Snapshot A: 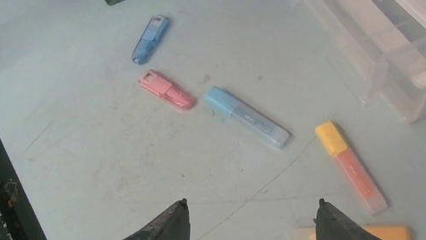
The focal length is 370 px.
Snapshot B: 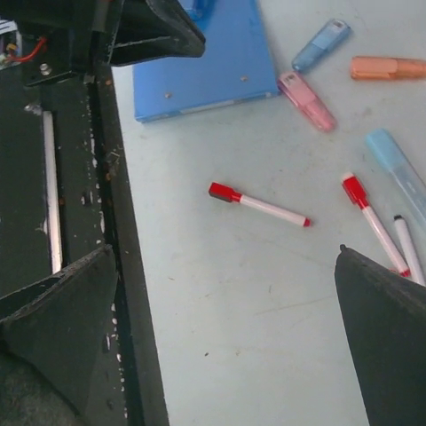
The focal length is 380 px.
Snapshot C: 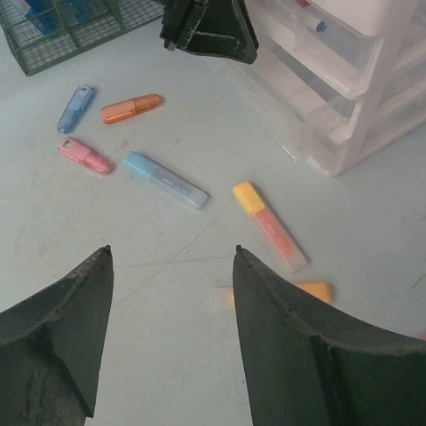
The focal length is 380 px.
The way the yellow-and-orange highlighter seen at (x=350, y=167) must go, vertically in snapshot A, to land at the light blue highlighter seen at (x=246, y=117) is up.
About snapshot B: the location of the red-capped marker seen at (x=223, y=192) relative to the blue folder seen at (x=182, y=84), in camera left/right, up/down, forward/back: 49 millimetres right, 127 millimetres down and 56 millimetres back
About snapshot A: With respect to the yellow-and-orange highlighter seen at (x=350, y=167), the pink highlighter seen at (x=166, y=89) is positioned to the left in the frame.
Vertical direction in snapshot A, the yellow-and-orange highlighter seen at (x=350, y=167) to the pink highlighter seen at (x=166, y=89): up.
